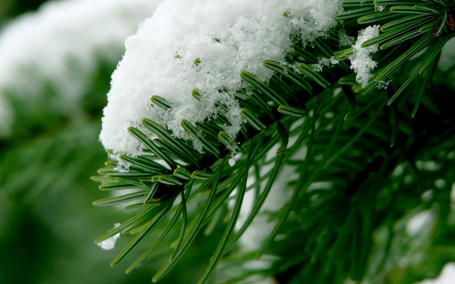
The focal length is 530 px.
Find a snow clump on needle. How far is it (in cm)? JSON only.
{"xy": [364, 55], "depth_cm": 13.7}
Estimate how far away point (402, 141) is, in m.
0.176
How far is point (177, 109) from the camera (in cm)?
14.0
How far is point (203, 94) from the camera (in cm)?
13.9
